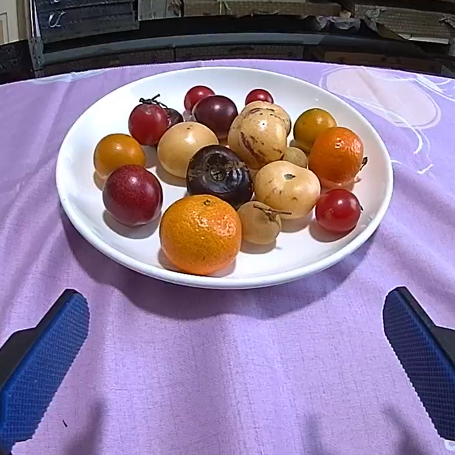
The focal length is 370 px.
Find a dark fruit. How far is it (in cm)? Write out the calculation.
Location: (219, 169)
Opposite edges: (189, 165), (252, 183)
Size in the image = sqrt((252 - 189)^2 + (183 - 165)^2) = 66 px
True size: about 4.5 cm
Depth = focal length * true size / size in the image = 370 * 4.5 / 66 = 25.2 cm
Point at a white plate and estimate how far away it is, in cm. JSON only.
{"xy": [92, 223], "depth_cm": 22.4}
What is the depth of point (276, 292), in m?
0.224
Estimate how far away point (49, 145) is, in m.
0.325
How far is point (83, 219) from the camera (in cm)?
21.6
